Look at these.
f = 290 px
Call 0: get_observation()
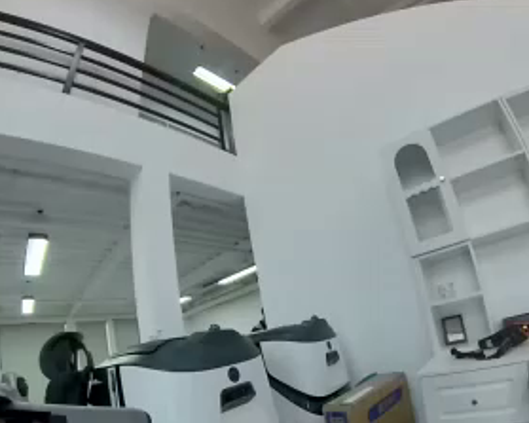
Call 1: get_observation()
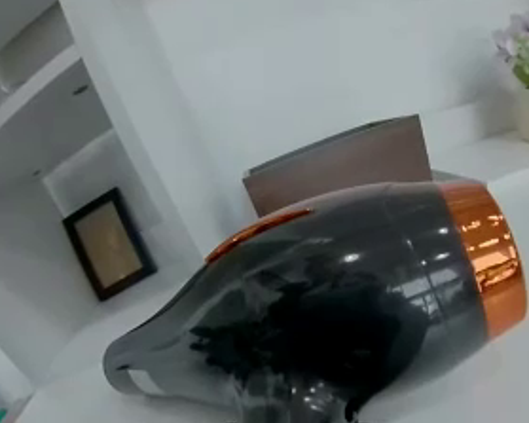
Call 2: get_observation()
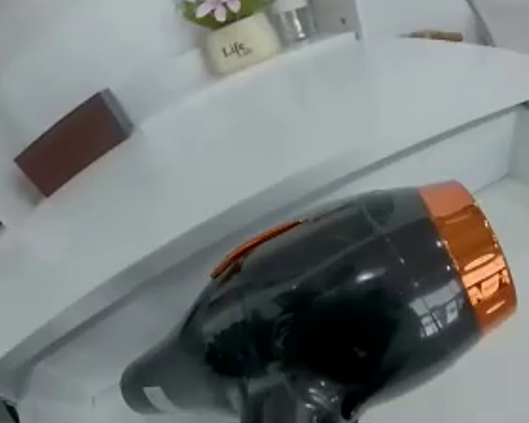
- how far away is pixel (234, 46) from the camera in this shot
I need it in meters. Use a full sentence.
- Pixel (234, 46) appears at a camera distance of 0.49 m.
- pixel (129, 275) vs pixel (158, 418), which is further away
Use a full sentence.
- Of pixel (129, 275) and pixel (158, 418), the one sitting further away is pixel (158, 418).
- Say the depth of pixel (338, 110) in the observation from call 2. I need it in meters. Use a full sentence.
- The distance between the lens and pixel (338, 110) in the observation from call 2 is 0.23 m.
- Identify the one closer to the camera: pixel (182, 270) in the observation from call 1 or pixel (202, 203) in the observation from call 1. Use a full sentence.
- Looking at pixel (182, 270) in the observation from call 1 and pixel (202, 203) in the observation from call 1, what sits nearer the lens is pixel (202, 203) in the observation from call 1.
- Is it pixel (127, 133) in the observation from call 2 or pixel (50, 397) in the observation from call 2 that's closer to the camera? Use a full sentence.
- Looking at pixel (127, 133) in the observation from call 2 and pixel (50, 397) in the observation from call 2, what sits nearer the lens is pixel (50, 397) in the observation from call 2.
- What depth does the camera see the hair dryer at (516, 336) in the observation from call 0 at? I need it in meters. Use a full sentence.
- Along the camera's viewing axis, the hair dryer at (516, 336) in the observation from call 0 is 0.78 m out.
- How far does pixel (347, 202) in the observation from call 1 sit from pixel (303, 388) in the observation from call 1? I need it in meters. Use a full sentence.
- The distance from pixel (303, 388) in the observation from call 1 to pixel (347, 202) in the observation from call 1 is 0.07 m.
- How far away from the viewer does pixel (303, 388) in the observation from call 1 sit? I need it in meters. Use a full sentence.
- From the look of it, pixel (303, 388) in the observation from call 1 is 0.08 m from the camera.
